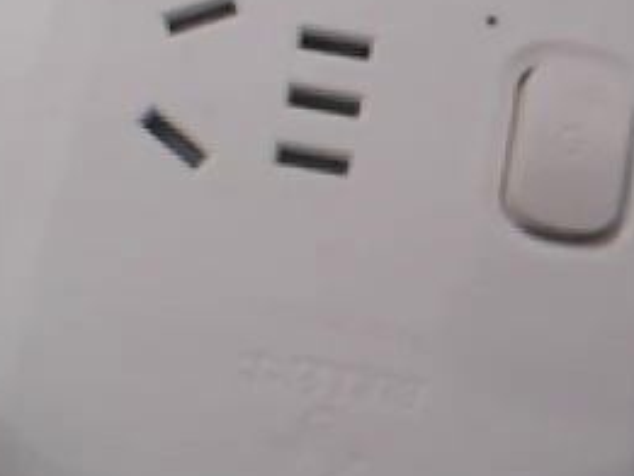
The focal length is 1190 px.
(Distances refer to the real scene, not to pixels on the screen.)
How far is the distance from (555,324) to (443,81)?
2.5 cm

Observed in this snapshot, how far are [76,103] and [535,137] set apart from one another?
1.73 inches

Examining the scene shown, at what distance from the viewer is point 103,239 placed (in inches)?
4.34

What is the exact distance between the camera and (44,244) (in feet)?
0.362

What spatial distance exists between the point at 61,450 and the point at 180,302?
17mm

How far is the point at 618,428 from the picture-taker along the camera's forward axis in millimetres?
109

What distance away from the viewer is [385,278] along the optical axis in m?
0.111

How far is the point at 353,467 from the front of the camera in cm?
10.8

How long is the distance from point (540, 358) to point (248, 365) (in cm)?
2.7

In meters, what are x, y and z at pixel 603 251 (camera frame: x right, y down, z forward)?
(0.027, 0.001, 0.113)

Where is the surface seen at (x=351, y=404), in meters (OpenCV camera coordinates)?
(0.003, 0.015, 0.108)

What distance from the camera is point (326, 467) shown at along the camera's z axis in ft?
0.352

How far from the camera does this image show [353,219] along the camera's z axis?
0.366 feet

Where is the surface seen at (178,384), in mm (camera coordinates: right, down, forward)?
(-12, 13, 108)

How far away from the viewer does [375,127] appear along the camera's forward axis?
0.372 ft

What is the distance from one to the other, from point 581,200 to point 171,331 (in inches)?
1.59

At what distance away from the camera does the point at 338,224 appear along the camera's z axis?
0.111 metres
